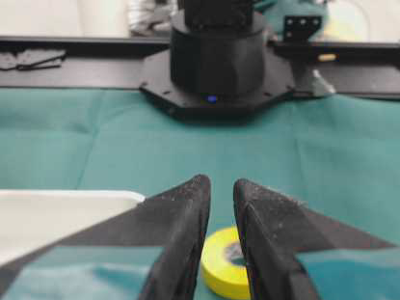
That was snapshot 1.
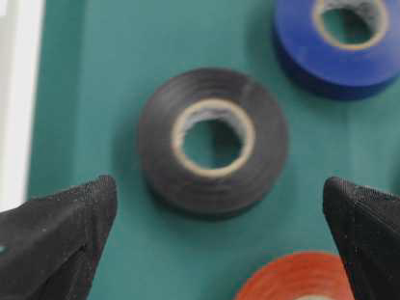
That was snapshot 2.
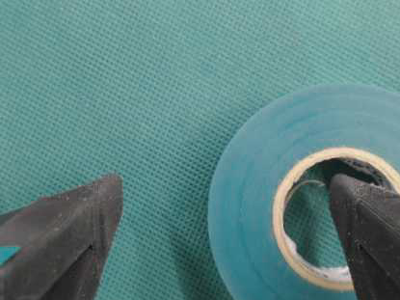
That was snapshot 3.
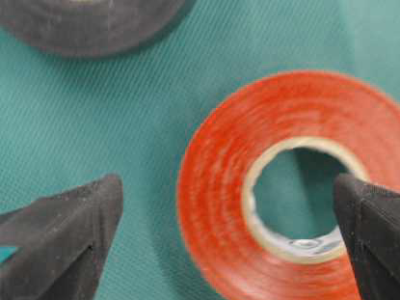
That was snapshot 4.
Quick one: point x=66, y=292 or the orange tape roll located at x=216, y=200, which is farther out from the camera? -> The orange tape roll located at x=216, y=200
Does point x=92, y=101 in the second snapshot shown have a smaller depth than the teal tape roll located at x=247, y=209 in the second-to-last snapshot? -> No
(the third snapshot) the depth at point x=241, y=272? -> ~161 millimetres
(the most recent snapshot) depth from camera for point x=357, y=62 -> ~191 millimetres
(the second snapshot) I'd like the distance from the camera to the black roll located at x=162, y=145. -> ~281 millimetres
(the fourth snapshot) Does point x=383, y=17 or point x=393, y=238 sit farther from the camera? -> Point x=383, y=17
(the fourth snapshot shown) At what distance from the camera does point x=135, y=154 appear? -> ~197 millimetres
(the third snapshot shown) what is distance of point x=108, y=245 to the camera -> ~155 millimetres
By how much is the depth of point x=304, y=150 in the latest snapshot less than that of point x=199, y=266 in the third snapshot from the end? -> 88 millimetres
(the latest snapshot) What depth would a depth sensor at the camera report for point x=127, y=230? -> ~199 millimetres
